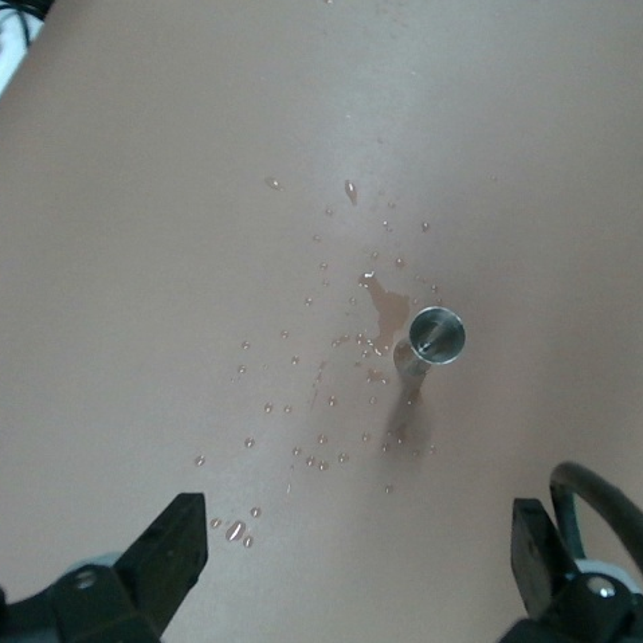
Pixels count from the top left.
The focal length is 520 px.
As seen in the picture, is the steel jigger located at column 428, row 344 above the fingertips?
yes
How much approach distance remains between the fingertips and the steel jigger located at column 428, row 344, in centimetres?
28
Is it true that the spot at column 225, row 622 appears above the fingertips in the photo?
no
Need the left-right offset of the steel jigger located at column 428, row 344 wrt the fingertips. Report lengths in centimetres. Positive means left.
-4
